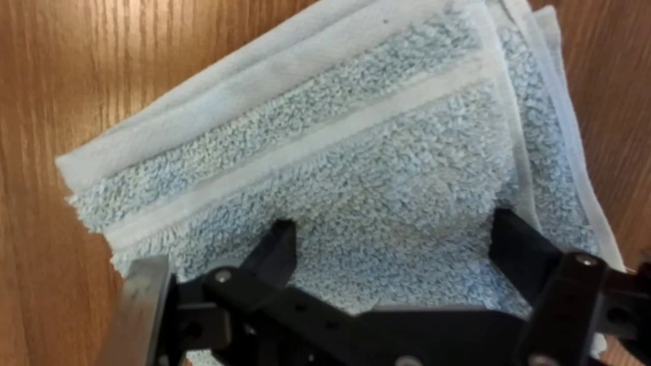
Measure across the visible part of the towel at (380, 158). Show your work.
Physical size ≈ 19.9 cm
Endpoints: (58, 158), (585, 158)
Size in pixels = 585 - 58 = 527 px
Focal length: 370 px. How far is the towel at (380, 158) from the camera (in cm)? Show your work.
Depth = focal length × physical size / size in pixels = 370 × 19.9 / 527 = 14.0 cm
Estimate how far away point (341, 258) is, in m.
0.157
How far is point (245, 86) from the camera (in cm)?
13.4
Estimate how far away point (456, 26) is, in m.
0.130
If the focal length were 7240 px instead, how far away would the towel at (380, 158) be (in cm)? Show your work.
Depth = focal length × physical size / size in pixels = 7240 × 19.9 / 527 = 273.4 cm
